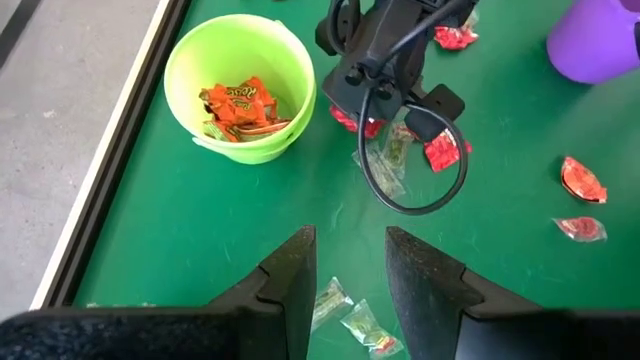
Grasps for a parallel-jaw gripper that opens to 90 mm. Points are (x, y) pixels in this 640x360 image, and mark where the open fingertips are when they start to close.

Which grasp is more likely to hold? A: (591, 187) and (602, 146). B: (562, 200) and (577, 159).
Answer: B

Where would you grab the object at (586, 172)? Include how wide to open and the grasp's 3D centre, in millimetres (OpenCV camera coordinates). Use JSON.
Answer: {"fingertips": [[557, 200], [585, 160]], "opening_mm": 80, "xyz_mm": [349, -5, 450]}

